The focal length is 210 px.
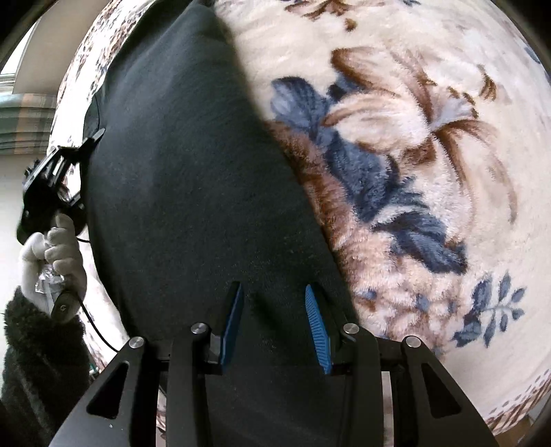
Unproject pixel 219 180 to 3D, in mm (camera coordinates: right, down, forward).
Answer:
(-38, -34, 135)

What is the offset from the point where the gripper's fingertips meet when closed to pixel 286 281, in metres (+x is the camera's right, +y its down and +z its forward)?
(0.005, -0.006, -0.002)

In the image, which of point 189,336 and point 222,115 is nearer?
point 189,336

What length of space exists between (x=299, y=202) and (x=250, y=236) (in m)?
0.036

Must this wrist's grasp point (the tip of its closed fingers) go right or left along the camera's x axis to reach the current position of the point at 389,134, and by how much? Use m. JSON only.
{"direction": "right", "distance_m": 0.064}

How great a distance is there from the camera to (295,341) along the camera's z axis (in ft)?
0.409

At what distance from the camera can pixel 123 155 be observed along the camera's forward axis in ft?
0.524

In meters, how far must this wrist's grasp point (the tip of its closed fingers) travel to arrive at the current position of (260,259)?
0.022

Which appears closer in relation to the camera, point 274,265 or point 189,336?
point 189,336

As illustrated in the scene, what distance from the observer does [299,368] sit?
4.74 inches

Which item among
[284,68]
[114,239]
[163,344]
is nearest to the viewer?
[163,344]

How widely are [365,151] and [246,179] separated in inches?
2.94

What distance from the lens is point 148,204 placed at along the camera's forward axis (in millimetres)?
150

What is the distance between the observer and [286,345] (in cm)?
12.5

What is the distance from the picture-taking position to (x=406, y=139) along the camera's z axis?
97mm

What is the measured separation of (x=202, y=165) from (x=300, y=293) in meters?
0.107

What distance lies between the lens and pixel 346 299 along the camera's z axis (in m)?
0.121

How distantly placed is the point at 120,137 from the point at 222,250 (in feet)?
0.558

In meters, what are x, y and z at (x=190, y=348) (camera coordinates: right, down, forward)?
(-0.030, 0.041, 0.063)

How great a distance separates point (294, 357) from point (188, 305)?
0.084 metres

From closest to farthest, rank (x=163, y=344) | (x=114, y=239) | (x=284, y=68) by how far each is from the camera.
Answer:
(x=163, y=344)
(x=284, y=68)
(x=114, y=239)

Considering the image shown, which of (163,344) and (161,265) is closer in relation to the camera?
(163,344)

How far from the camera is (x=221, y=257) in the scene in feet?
0.443

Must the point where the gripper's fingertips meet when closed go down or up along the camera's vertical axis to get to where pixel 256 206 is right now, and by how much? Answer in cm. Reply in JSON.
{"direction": "up", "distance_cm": 5.2}

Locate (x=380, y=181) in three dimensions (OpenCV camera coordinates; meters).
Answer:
(0.058, -0.028, 0.105)

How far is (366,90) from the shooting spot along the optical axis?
0.324 feet

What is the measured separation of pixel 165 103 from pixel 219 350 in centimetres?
19.1
